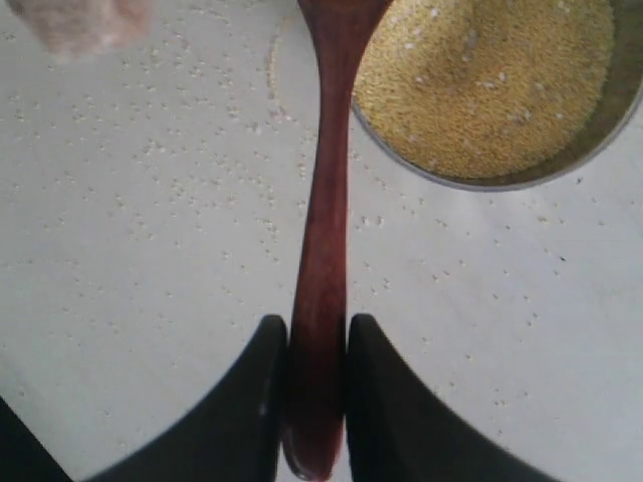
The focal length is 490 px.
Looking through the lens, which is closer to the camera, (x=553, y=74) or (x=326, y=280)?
(x=326, y=280)

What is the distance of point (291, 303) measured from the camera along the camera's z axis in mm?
297

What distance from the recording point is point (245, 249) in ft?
0.971

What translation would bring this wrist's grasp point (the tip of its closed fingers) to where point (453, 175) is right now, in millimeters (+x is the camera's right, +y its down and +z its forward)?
(65, -54, 120)

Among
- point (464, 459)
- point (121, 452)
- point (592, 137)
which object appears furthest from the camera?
point (121, 452)

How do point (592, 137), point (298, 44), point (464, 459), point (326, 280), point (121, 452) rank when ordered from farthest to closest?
point (121, 452)
point (298, 44)
point (592, 137)
point (326, 280)
point (464, 459)

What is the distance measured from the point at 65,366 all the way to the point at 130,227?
9.6 cm

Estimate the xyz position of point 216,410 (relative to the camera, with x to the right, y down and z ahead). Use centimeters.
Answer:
(-1.6, 2.9, 7.7)

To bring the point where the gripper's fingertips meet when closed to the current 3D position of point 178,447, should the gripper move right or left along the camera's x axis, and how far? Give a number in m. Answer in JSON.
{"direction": "left", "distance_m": 0.018}

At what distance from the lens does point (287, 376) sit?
0.102 meters

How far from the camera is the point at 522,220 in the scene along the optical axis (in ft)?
0.938

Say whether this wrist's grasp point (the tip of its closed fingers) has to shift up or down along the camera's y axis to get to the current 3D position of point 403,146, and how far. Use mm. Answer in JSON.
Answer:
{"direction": "up", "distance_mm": 67}

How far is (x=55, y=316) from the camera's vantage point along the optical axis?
1.003ft

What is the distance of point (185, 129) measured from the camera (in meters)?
0.293

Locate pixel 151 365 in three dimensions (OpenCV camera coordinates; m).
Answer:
(-0.103, 0.089, 0.304)

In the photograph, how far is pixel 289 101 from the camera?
11.34 inches

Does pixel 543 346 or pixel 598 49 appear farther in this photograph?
pixel 543 346

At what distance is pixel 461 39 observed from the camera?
24.9 centimetres

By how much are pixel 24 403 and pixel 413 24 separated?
31.7 centimetres

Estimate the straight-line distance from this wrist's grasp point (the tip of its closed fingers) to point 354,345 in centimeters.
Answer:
2.2

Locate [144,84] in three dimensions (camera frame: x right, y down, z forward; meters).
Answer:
(-0.103, -0.079, 0.292)

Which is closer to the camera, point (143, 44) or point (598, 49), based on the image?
point (598, 49)

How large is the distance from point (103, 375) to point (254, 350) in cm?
25.1

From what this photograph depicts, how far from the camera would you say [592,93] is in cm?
23.7

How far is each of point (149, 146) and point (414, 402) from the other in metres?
0.255

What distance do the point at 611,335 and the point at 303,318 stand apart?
25.5 cm

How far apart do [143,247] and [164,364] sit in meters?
0.072
